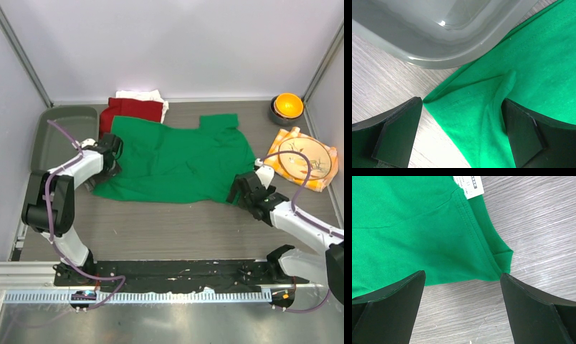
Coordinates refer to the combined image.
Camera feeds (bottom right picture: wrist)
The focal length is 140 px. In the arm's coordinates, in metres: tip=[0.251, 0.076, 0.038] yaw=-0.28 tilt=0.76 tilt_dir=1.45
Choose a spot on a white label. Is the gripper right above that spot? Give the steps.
White label: at (469, 184)
Going straight down, the gripper lands at: (464, 272)
Error right in the picture ≈ 0.005 m
Error up in the picture ≈ 0.101 m
Picture right, in the arm's axes = (cos(yaw), sin(yaw)) = (cos(-0.28), sin(-0.28)) = (0.961, -0.276)
Picture up, in the arm's axes = (-sin(yaw), cos(yaw)) = (0.276, 0.961)
Move = error right * picture right + error up * picture up = 0.005 * (0.961, -0.276) + 0.101 * (0.276, 0.961) = (0.033, 0.096) m
Target = tip + move = (0.251, 0.076) + (0.033, 0.096) = (0.284, 0.172) m
Length of the move = sqrt(0.033^2 + 0.096^2) = 0.102 m
Lined up (within 0.02 m)? 0.102 >= 0.02, so no
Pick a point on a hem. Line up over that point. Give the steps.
Hem: at (473, 232)
Going straight down, the gripper lands at: (464, 272)
Error right in the picture ≈ 0.010 m
Error up in the picture ≈ 0.048 m
Picture right, in the arm's axes = (cos(yaw), sin(yaw)) = (cos(-0.28), sin(-0.28)) = (0.961, -0.276)
Picture up, in the arm's axes = (-sin(yaw), cos(yaw)) = (0.276, 0.961)
Move = error right * picture right + error up * picture up = 0.010 * (0.961, -0.276) + 0.048 * (0.276, 0.961) = (0.023, 0.043) m
Target = tip + move = (0.251, 0.076) + (0.023, 0.043) = (0.274, 0.119) m
Length of the move = sqrt(0.023^2 + 0.043^2) = 0.049 m
Already lined up (within 0.02 m)? 0.049 >= 0.02, so no
